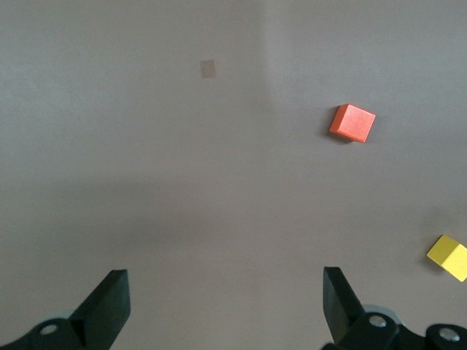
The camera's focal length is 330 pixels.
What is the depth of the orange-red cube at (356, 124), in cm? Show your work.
True size: about 5.8 cm
Opposite edges: (336, 116), (369, 130)
Size in pixels = sqrt((369 - 336)^2 + (130 - 116)^2) = 36 px
Depth = focal length * true size / size in pixels = 330 * 5.8 / 36 = 53.2 cm
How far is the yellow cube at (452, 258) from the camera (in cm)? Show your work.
True size: about 4.9 cm
Opposite edges: (445, 268), (462, 245)
Size in pixels = sqrt((462 - 445)^2 + (268 - 245)^2) = 29 px
Depth = focal length * true size / size in pixels = 330 * 4.9 / 29 = 55.8 cm
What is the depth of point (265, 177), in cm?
57.6
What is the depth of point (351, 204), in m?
0.585
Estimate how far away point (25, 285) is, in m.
0.578
